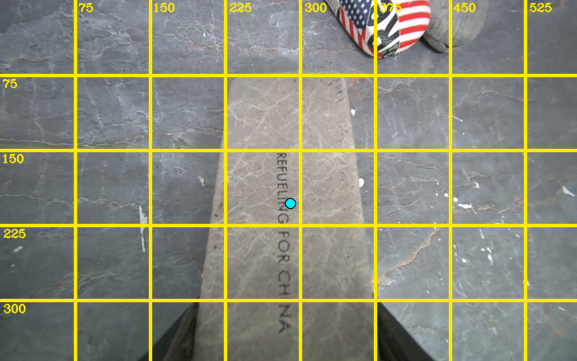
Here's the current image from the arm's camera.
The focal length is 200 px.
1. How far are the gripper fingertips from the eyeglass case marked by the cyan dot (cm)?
4.2 cm
